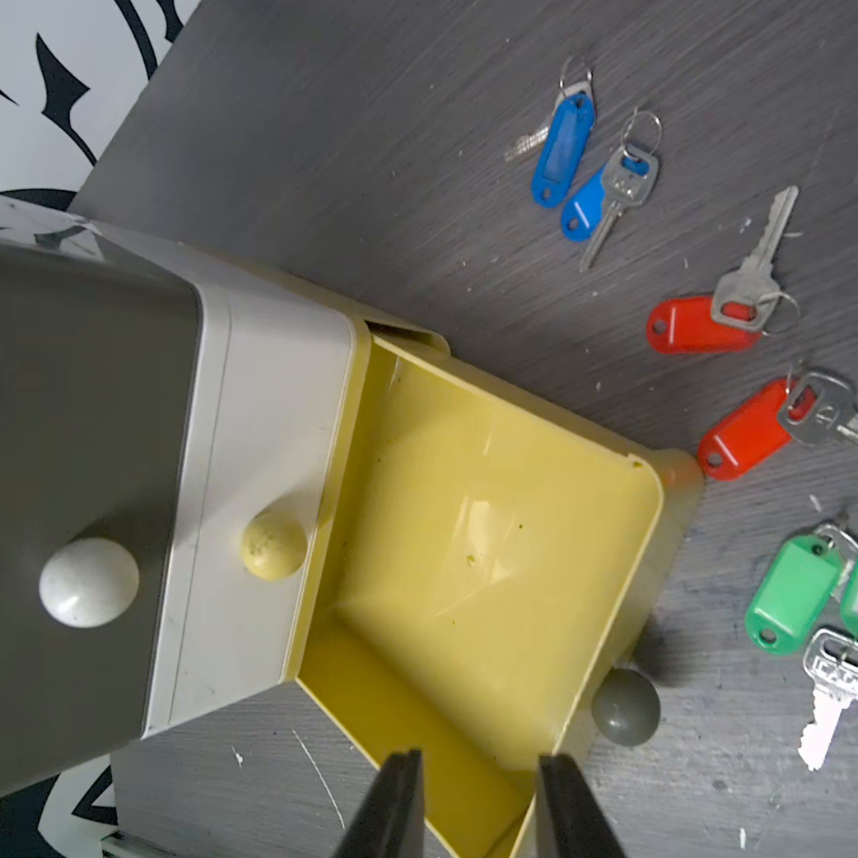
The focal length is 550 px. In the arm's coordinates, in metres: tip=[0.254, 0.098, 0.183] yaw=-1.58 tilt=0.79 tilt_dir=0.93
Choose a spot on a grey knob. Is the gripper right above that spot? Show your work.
Grey knob: at (625, 704)
Spot straight below the gripper: (760, 585)
Gap right in the picture ≈ -0.043 m
Gap up in the picture ≈ -0.047 m
Picture right, in the arm's axes = (cos(yaw), sin(yaw)) = (cos(-1.58), sin(-1.58)) = (-0.009, -1.000)
Picture up, in the arm's axes = (-sin(yaw), cos(yaw)) = (1.000, -0.009)
Move = gap right × picture right + gap up × picture up = -0.043 × (-0.009, -1.000) + (-0.047) × (1.000, -0.009) = (-0.047, 0.043) m
New position = tip + move = (0.254, 0.098) + (-0.047, 0.043) = (0.207, 0.141) m
Distance to move = √((-0.047)² + 0.043²) = 0.064 m
Lined up (within 0.02 m)? 0.064 ≥ 0.02, so no
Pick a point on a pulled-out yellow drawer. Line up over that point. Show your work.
Pulled-out yellow drawer: at (479, 522)
Spot straight below the gripper: (760, 585)
Gap right in the picture ≈ -0.149 m
Gap up in the picture ≈ 0.012 m
Picture right, in the arm's axes = (cos(yaw), sin(yaw)) = (cos(-1.58), sin(-1.58)) = (-0.009, -1.000)
Picture up, in the arm's axes = (-sin(yaw), cos(yaw)) = (1.000, -0.009)
Move = gap right × picture right + gap up × picture up = -0.149 × (-0.009, -1.000) + 0.012 × (1.000, -0.009) = (0.013, 0.149) m
New position = tip + move = (0.254, 0.098) + (0.013, 0.149) = (0.267, 0.247) m
Distance to move = √(0.013² + 0.149²) = 0.150 m
Lined up already (within 0.02 m)? 0.150 ≥ 0.02, so no
